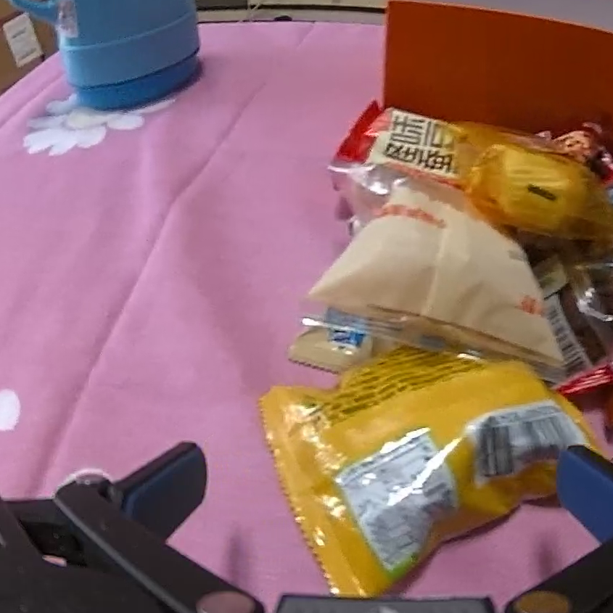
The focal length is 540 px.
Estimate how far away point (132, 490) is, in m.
0.10
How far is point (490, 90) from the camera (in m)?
0.31
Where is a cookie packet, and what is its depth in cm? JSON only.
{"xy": [424, 449], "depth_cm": 16.4}
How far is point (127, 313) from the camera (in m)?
0.24
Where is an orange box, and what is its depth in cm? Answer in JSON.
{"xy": [505, 46], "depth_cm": 29.0}
